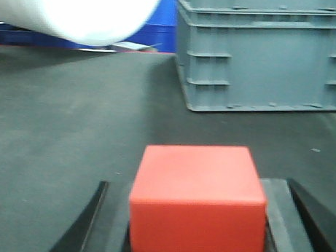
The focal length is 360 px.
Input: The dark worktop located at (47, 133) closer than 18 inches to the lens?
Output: nope
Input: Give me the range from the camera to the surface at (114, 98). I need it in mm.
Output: 904 millimeters or so.
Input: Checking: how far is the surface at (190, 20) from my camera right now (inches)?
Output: The depth is 30.0 inches.
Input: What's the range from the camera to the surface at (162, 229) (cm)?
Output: 9.1 centimeters or so.
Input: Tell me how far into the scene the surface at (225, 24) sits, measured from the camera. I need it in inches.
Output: 29.0 inches, roughly.
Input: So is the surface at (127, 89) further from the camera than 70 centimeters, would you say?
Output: yep
